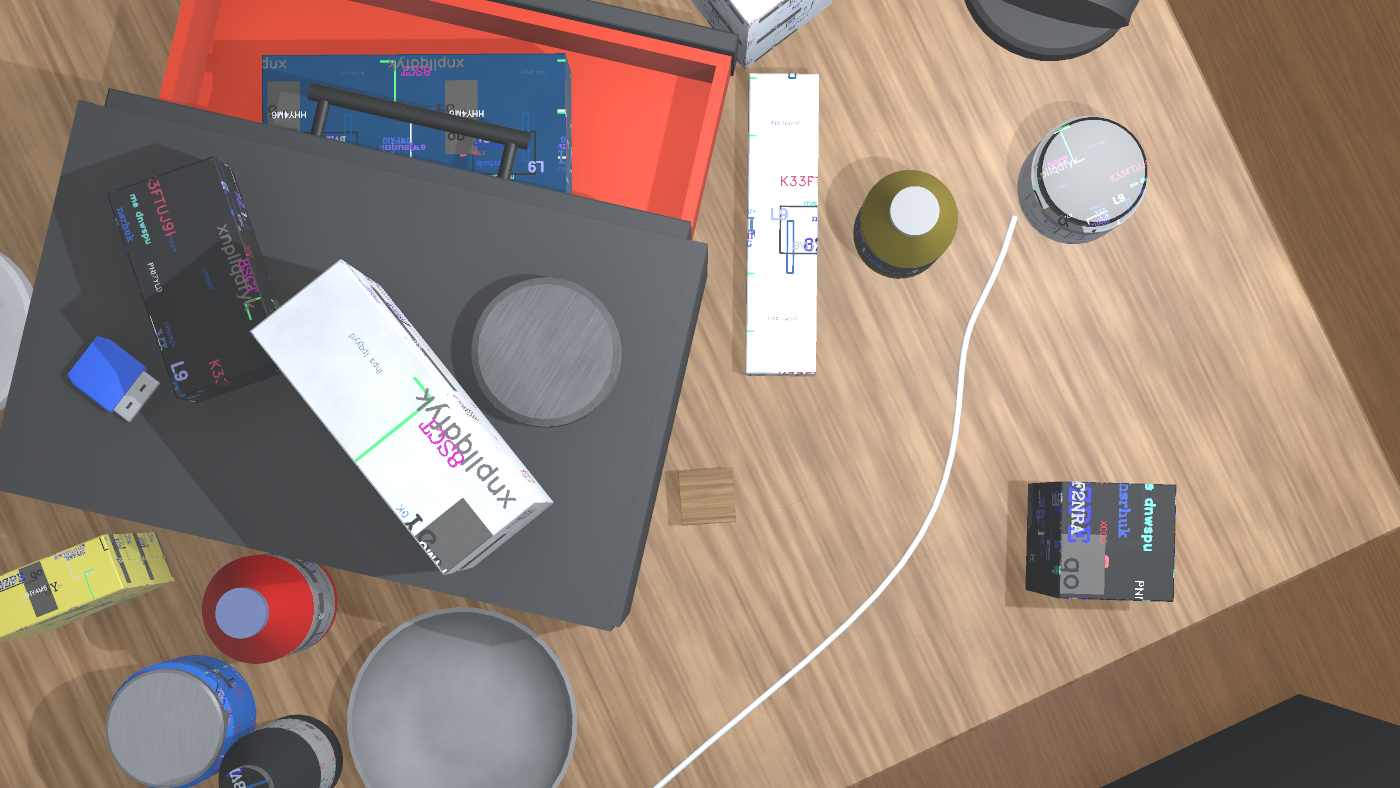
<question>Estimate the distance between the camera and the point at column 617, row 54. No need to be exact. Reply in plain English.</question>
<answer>In camera coordinates, the point at column 617, row 54 has a depth of 2.0 m.</answer>
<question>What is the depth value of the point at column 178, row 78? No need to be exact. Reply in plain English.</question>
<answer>From the viewpoint of this photo, the point at column 178, row 78 is 1.9 m away.</answer>
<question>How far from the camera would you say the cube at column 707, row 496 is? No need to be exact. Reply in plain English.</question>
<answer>The camera's distance to the cube at column 707, row 496 comes out to 2.0 m.</answer>
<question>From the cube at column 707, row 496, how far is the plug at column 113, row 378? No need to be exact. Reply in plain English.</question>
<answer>The estimated distance from the plug at column 113, row 378 to the cube at column 707, row 496 is 0.4 m.</answer>
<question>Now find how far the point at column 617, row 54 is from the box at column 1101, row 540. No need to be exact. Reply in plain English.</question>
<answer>The vector from the box at column 1101, row 540 to the point at column 617, row 54 has a length of 0.5 m.</answer>
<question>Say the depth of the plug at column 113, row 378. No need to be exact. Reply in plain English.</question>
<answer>Along the camera's viewing axis, the plug at column 113, row 378 is 1.8 m out.</answer>
